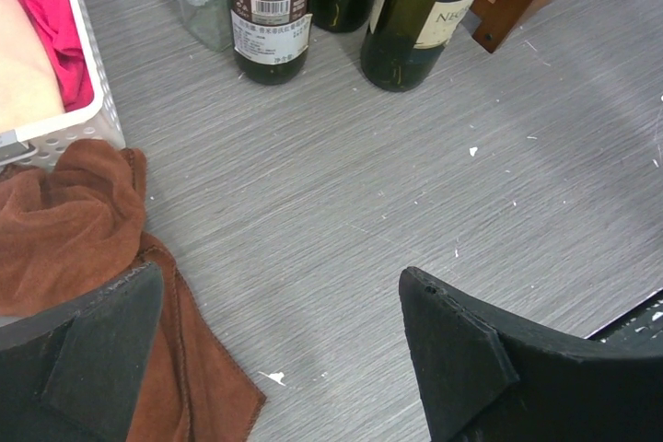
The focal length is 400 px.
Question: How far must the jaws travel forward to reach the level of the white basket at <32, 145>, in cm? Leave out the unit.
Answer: 15.3

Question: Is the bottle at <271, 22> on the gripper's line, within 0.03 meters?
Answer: Yes

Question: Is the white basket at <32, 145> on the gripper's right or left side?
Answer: left

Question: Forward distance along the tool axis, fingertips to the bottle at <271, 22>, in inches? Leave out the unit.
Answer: 9.4

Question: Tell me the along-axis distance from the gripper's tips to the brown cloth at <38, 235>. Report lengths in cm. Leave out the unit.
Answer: 8.9

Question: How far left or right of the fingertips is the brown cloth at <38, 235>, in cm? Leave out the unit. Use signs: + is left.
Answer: 17.1

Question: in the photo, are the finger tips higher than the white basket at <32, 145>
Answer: No

